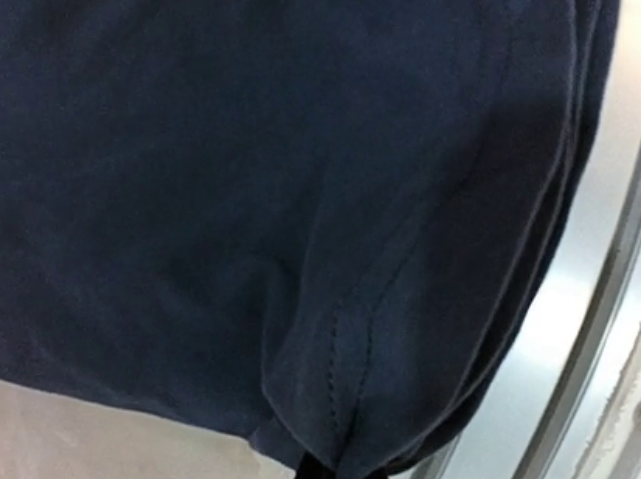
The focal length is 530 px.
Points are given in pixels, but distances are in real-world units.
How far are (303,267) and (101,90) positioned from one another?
0.072m

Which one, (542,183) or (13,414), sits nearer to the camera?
(542,183)

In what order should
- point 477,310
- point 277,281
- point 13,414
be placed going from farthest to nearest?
point 13,414 → point 277,281 → point 477,310

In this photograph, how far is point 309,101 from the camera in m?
0.129

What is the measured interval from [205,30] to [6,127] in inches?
2.58

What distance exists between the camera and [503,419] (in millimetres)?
134

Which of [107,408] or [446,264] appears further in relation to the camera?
[107,408]

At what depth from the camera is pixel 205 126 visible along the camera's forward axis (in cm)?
13.0

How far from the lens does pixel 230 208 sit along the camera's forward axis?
13.1cm

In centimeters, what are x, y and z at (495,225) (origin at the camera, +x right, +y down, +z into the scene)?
(3.9, -0.3, 11.3)

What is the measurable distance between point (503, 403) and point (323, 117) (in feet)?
0.296

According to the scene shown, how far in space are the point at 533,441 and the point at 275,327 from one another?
3.10 inches

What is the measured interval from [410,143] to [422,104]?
0.034 ft

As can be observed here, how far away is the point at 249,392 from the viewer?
130 millimetres

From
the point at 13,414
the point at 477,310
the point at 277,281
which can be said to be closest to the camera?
the point at 477,310

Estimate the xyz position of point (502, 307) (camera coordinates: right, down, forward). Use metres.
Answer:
(0.041, 0.016, 0.115)

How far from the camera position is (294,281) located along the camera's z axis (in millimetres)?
128

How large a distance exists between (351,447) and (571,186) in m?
0.085

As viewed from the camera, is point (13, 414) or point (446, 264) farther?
point (13, 414)

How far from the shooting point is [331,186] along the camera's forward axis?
0.128m

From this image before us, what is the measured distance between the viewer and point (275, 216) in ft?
0.429

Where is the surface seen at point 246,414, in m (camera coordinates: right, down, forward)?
(-0.019, 0.046, 0.131)

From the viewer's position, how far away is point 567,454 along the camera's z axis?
132mm
